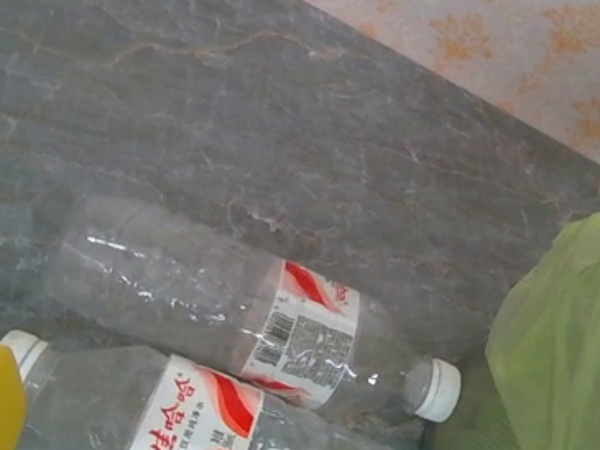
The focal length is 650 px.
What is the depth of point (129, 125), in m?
0.427
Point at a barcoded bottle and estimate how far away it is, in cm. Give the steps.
Location: (153, 276)
Edge pixels: (63, 237), (456, 401)
Size in the image = sqrt((456 - 63)^2 + (401 - 237)^2) = 426 px
Physical size: about 22.3 cm
Depth = focal length * physical size / size in the image = 650 * 22.3 / 426 = 34.0 cm
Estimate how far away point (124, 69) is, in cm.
45.1
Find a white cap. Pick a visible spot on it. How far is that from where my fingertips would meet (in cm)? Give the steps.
Where the fingertips would meet: at (342, 378), depth: about 9.4 cm
White cap: at (33, 347), depth: about 29.0 cm
Forward = object depth - fingertip depth = 29.0 - 9.4 = 19.6 cm
Right of the fingertips: about -13.7 cm
Down from the fingertips: about 5.9 cm
Straight-line distance = sqrt(forward^2 + right^2 + down^2) = sqrt(19.6^2 + (-13.7)^2 + 5.9^2) = 24.6 cm
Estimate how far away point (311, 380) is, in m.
0.323
